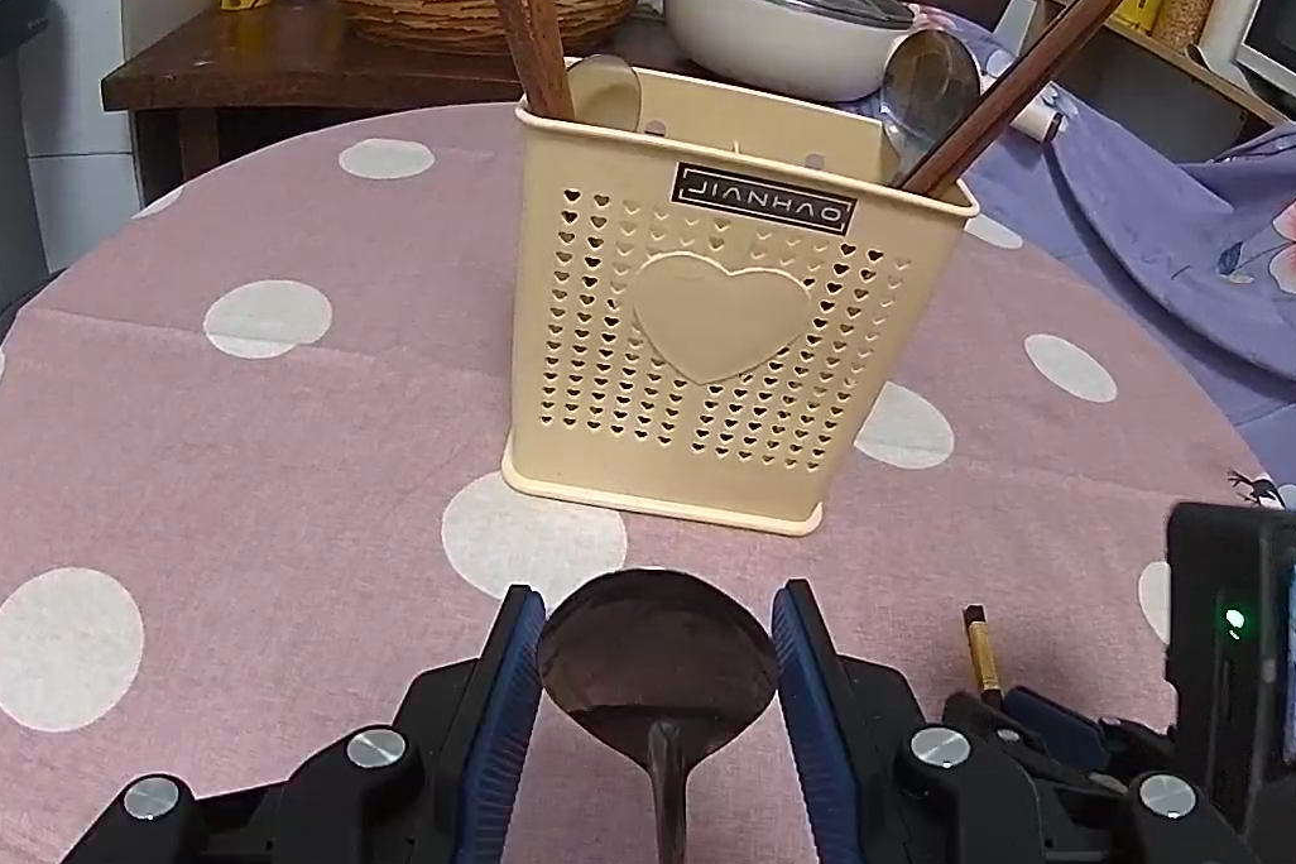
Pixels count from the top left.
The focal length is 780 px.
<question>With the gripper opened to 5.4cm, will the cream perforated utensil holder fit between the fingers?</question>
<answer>no</answer>
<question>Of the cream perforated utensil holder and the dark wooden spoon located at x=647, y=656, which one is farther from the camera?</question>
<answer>the cream perforated utensil holder</answer>
